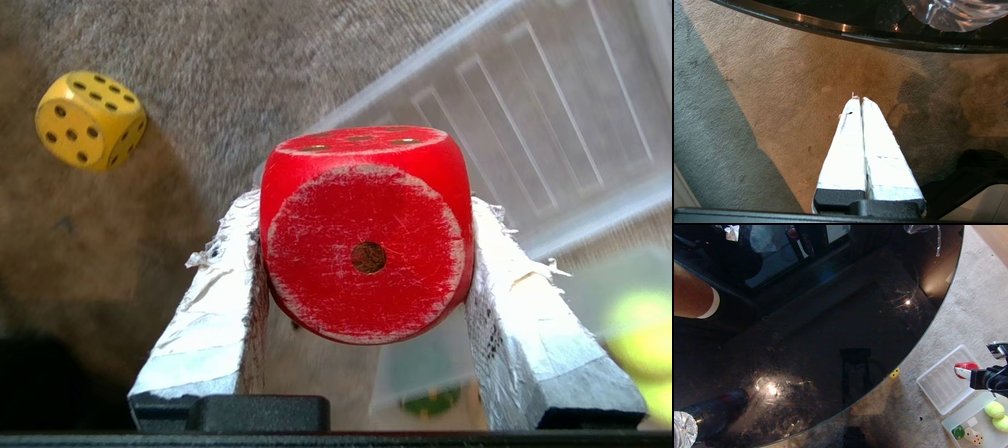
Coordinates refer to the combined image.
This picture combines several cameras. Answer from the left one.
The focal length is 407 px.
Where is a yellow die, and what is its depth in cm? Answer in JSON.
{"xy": [90, 121], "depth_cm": 25.5}
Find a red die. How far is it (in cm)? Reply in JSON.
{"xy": [365, 239], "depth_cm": 9.4}
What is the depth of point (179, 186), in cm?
32.9
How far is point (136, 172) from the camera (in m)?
0.326
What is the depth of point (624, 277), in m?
0.303
